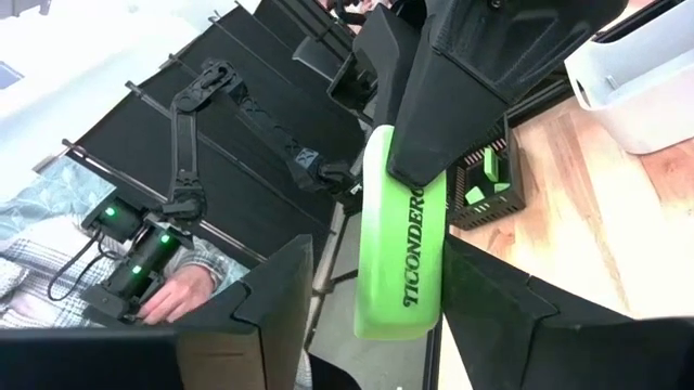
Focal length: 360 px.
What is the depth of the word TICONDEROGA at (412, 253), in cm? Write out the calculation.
Real span ≈ 3.0 cm
Edge pixels: (410, 306), (416, 190)
Span in the image = √((416 − 410)² + (306 − 190)²) = 116 px
Depth = focal length × real span / span in the image = 360 × 3.0 / 116 = 9.3 cm
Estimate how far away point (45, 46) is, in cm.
286.8
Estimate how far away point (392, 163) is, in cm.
9.2
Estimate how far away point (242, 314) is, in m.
0.06
